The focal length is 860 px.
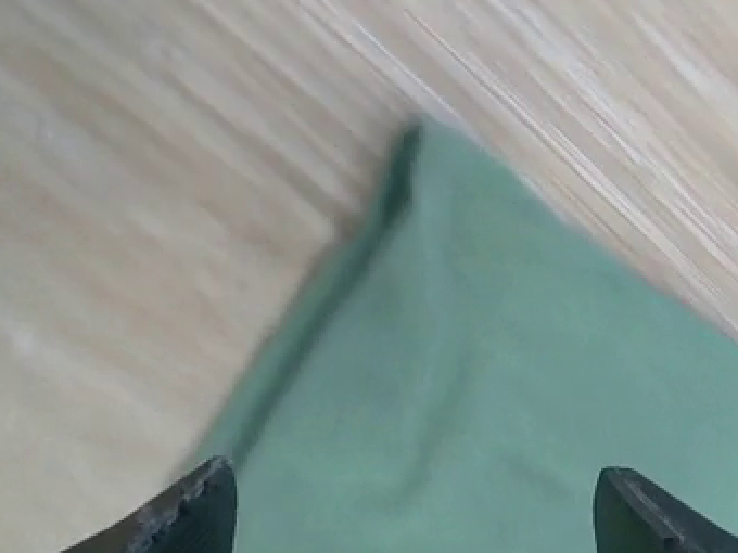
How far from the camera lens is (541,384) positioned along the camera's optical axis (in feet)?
0.812

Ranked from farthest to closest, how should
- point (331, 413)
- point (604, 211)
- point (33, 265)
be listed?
point (604, 211) → point (331, 413) → point (33, 265)

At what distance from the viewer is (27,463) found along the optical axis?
20.5 centimetres

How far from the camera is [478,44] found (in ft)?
0.773

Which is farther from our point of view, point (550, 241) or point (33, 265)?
point (550, 241)

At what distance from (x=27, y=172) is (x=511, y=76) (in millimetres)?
126

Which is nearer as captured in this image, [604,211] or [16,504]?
[16,504]

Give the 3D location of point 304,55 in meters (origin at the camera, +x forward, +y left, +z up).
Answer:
(0.221, 0.015, 0.054)

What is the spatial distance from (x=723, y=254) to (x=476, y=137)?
93mm

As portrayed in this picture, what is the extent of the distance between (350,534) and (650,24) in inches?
6.70

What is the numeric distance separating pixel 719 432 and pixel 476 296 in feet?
0.335

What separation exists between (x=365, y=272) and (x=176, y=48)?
7.0 cm

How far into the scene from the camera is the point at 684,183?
259 mm

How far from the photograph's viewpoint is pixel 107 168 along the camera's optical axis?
0.208 meters

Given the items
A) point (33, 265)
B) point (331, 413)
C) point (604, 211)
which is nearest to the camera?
point (33, 265)

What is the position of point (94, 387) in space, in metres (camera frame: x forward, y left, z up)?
(0.209, 0.066, -0.027)

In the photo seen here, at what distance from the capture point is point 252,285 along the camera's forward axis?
0.220 m

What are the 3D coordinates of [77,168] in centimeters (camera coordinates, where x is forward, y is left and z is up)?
(20.6, 6.7, 2.4)

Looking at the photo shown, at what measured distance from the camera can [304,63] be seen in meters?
0.221

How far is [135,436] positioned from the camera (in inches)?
8.37

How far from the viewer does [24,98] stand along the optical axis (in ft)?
0.663

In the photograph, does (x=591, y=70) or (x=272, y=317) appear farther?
(x=591, y=70)

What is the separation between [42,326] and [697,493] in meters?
0.204
